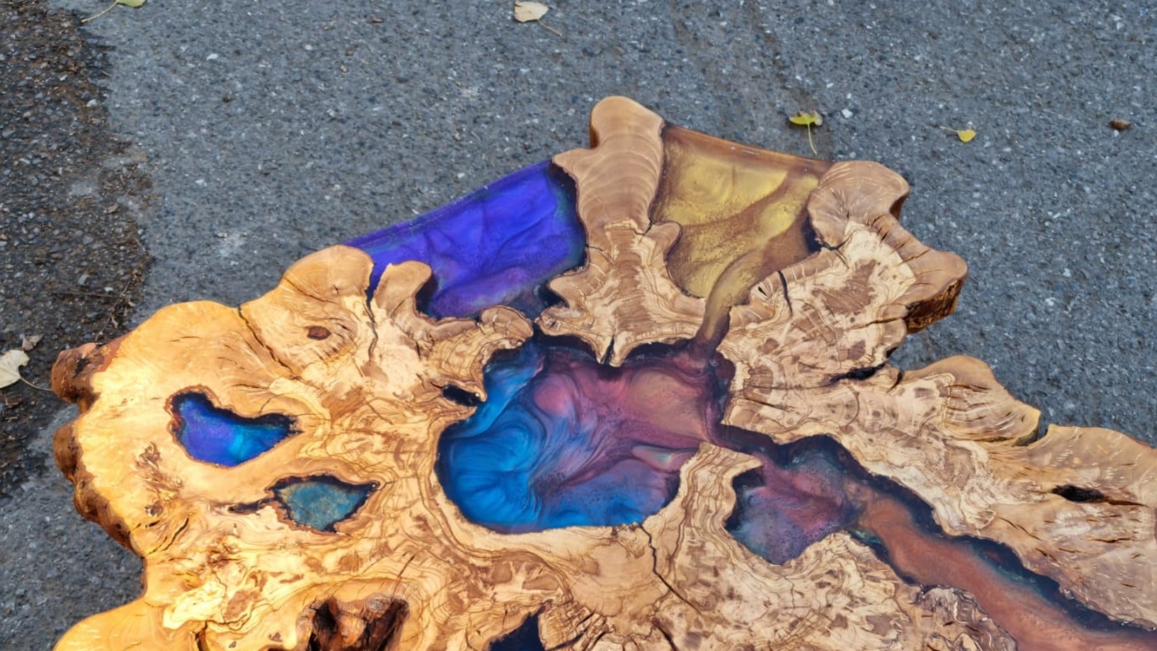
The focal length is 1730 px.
Question: Check the length of the teal resin inlay at (x=320, y=500). Give it in m.
Answer: 0.08

Question: How much distance separates the camera from the blue epoxy resin at (x=577, y=439) (m)?
Answer: 1.54

Question: What is the distance between the blue epoxy resin at (x=577, y=439) and the teal resin inlay at (x=320, y=500), measured point to point (m)?
Answer: 0.23

